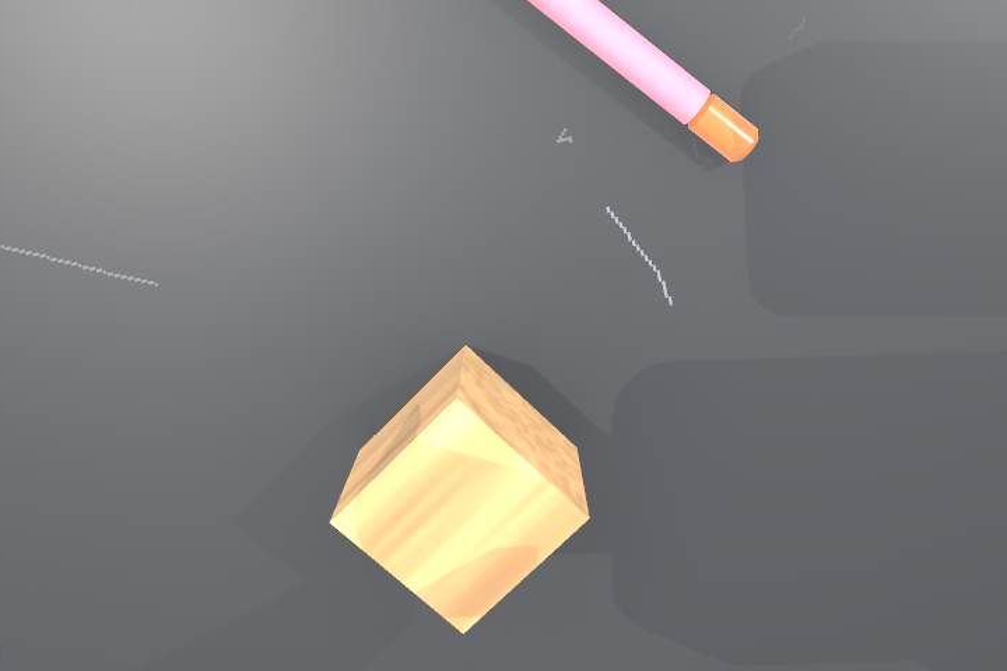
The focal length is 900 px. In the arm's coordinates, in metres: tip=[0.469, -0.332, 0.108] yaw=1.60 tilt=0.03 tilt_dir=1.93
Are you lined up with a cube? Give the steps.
Cube: pixel (463, 491)
Spot straight below the gripper: (531, 356)
Error right in the image ≈ -0.012 m
Error up in the image ≈ -0.013 m
Image right, in the arm's axes = (cos(yaw), sin(yaw)) = (cos(1.60), sin(1.60)) = (-0.029, 1.000)
Image up, in the arm's axes = (-sin(yaw), cos(yaw)) = (-1.000, -0.029)
Move = error right × image right + error up × image up = -0.012 × (-0.029, 1.000) + (-0.013) × (-1.000, -0.029) = (0.013, -0.012) m
New position = tip + move = (0.469, -0.332) + (0.013, -0.012) = (0.482, -0.344) m
Distance to move = √(0.013² + (-0.012)²) = 0.018 m
Lined up (within 0.02 m)? 0.018 < 0.02, so yes
